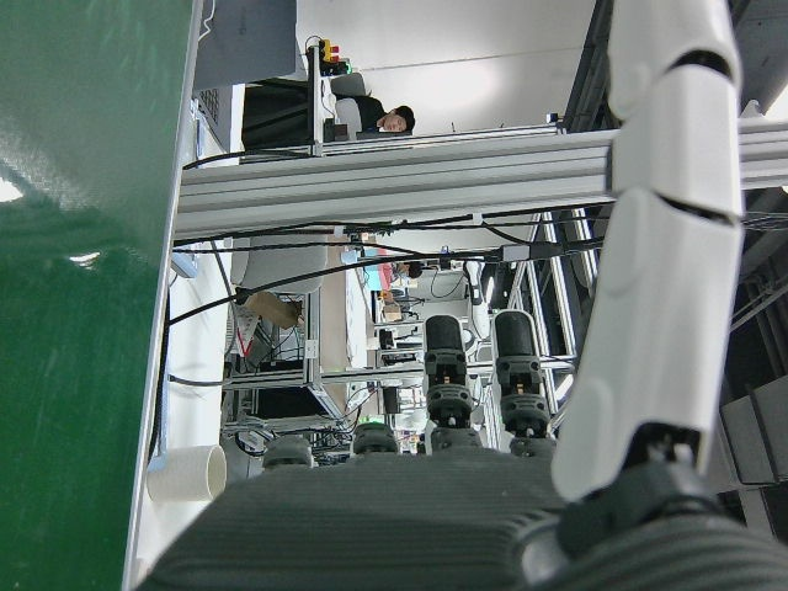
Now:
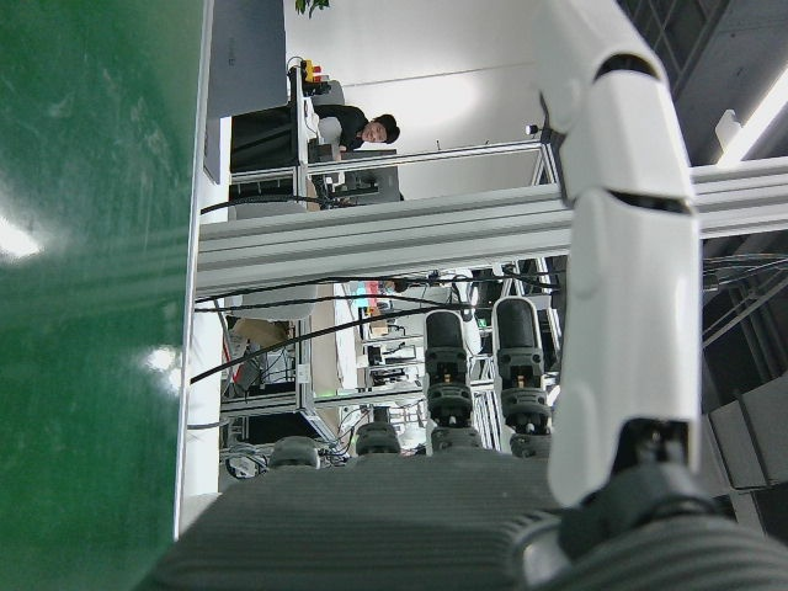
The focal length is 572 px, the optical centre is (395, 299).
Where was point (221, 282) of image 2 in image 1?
[211, 224]
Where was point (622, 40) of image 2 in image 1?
moved
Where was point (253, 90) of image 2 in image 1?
[263, 59]
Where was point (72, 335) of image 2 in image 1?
[46, 210]
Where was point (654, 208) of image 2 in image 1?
moved
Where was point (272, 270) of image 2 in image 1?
[262, 212]
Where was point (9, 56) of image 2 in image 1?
out of view
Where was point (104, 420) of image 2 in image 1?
[76, 295]
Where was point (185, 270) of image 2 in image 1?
[169, 191]
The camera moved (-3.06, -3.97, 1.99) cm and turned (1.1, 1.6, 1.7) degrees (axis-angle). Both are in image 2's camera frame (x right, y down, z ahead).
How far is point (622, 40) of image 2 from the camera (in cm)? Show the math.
Same point in image 1: it moved, so can't triangulate
Depth ≈ 9.1 cm
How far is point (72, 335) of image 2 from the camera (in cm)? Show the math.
Same point in image 1: (46, 210)
Lens distortion: small
Corrected for the turn = (46, 210) rotated by (-1.1, -1.6, -1.7) degrees = (22, 231)
Shift in y = 231 − 335 = -104 px
Pixels from centre = 231 − 299 = -68 px
Depth = (focal length × move down − pixels from centre × move ahead) / shift = (572 × (-3.97) − (-68) × 1.99) / (-104) = (-2270.84 − (-135.32)) / (-104) = -2135.52 / (-104) = 20.5 cm
